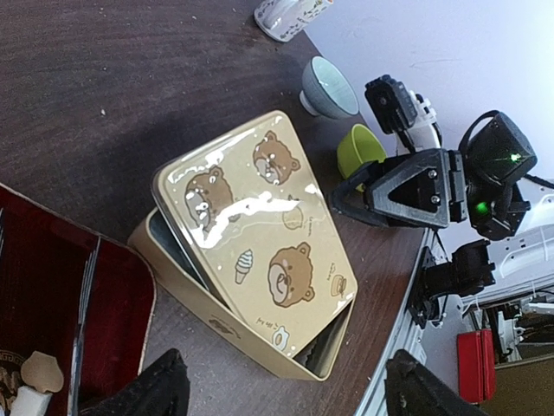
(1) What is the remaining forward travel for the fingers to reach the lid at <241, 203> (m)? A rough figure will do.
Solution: About 0.12 m.
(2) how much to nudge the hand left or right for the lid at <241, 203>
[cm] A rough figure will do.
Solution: Left: 3 cm.
